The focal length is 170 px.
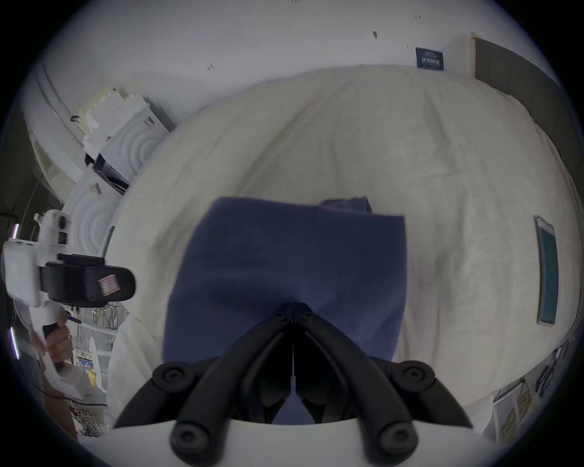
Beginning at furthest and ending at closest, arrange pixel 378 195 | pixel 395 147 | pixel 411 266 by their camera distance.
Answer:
pixel 395 147
pixel 378 195
pixel 411 266

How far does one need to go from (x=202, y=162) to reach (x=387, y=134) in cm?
39.3

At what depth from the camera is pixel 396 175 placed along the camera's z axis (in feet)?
0.596

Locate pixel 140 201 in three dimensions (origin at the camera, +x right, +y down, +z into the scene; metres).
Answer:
(-0.529, -0.113, 0.445)

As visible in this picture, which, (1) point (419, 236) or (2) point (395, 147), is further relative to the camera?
(2) point (395, 147)

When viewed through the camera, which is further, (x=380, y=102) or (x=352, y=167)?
(x=380, y=102)

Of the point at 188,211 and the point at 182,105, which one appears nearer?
the point at 188,211

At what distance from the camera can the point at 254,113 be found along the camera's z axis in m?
0.404

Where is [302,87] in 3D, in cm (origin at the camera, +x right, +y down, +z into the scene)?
(3.3, -47.1, 42.6)

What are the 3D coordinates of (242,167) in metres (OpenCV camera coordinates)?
(-0.086, -0.116, 0.280)

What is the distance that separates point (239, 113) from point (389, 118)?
45.0 centimetres

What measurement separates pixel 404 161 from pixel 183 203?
0.388 m

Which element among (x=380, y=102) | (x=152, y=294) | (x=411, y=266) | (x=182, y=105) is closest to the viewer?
(x=411, y=266)

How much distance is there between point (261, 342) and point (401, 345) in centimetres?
12.5

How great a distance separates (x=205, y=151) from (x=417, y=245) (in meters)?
0.483

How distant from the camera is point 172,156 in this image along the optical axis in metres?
0.511

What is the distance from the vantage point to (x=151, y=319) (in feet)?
0.701

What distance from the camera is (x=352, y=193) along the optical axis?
0.626 ft

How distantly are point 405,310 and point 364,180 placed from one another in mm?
152

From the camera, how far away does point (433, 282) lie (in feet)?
0.395

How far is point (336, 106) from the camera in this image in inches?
11.45

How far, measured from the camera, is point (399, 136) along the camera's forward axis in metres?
0.206

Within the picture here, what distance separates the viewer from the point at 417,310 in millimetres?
116
